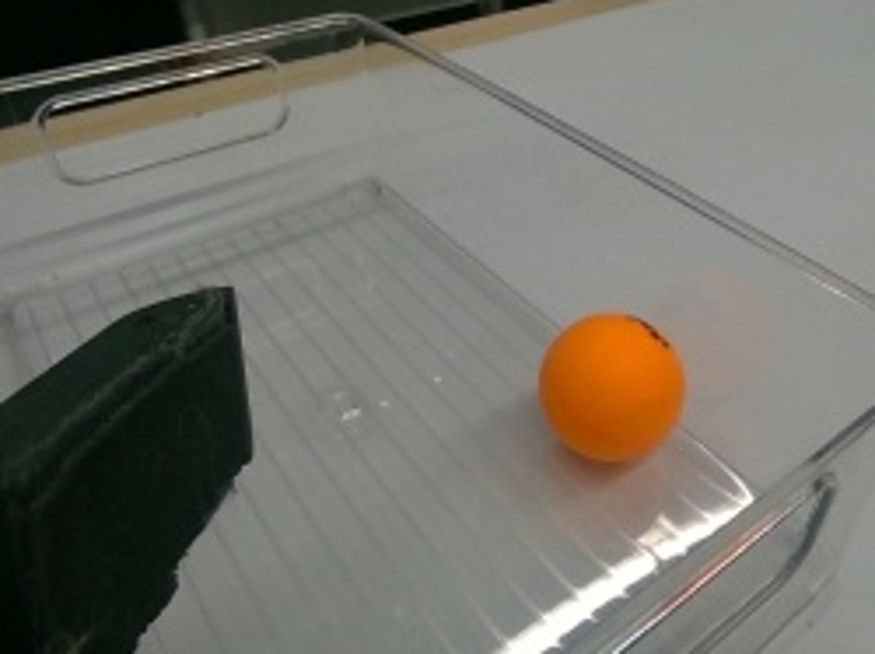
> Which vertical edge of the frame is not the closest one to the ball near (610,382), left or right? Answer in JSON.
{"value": "left"}
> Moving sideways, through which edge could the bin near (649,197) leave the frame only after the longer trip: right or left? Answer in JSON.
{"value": "left"}
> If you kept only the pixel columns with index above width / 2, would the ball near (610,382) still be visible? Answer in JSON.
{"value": "yes"}
